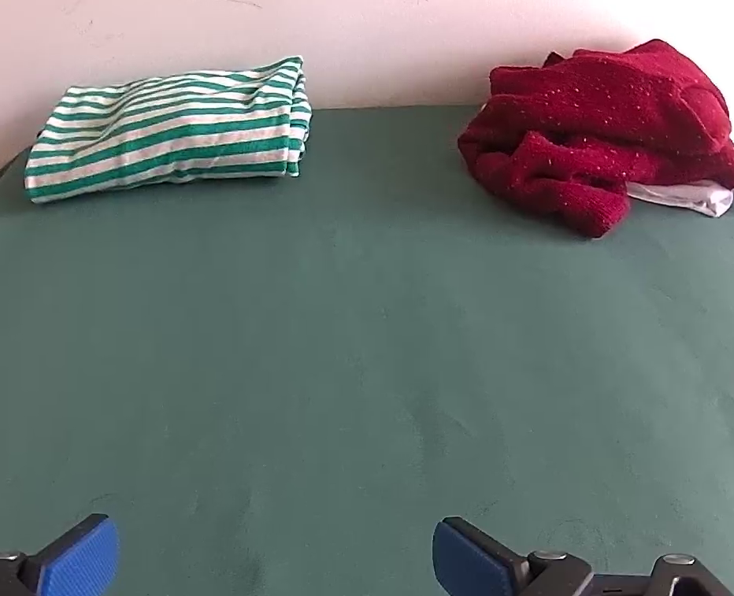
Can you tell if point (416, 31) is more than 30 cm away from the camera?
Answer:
Yep
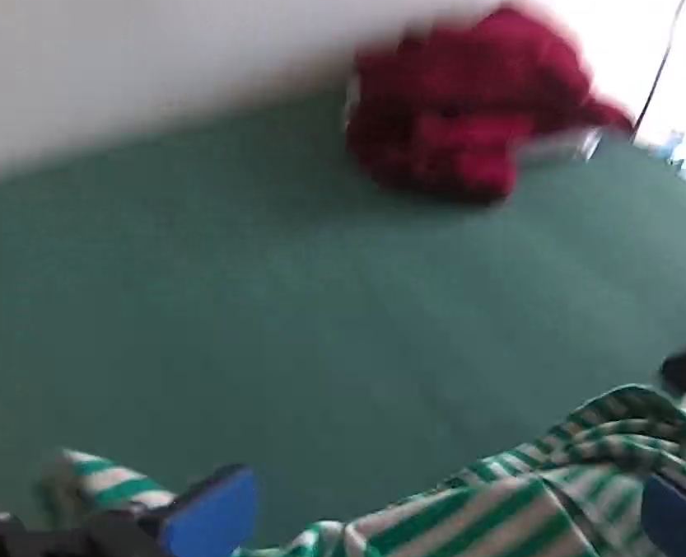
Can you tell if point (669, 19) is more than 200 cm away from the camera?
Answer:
Nope
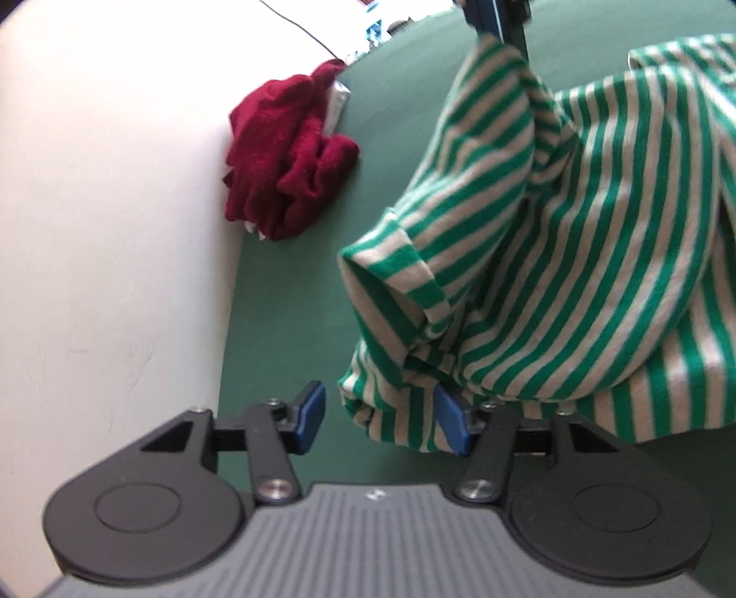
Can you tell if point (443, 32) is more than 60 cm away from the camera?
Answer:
Nope
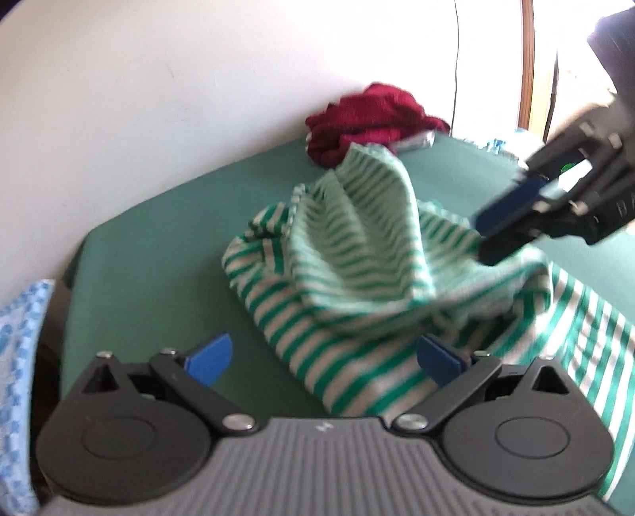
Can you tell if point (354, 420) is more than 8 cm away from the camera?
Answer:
Nope
